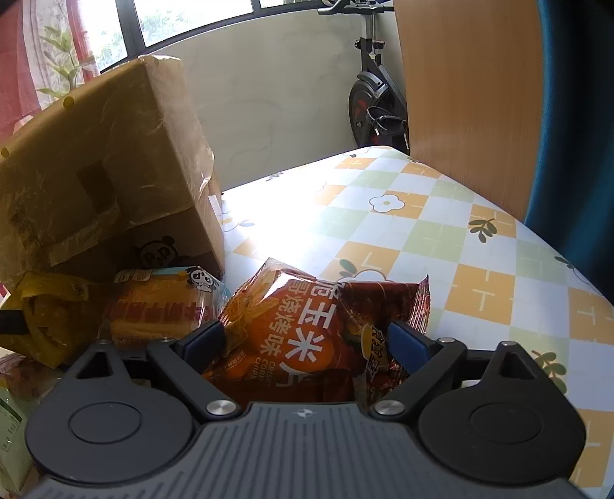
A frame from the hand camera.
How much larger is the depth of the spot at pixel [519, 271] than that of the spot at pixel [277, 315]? ~2.7 inches.
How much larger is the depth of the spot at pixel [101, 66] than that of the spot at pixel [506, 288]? ~36.2 inches.
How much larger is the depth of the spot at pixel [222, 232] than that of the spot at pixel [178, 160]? ~5.1 inches.
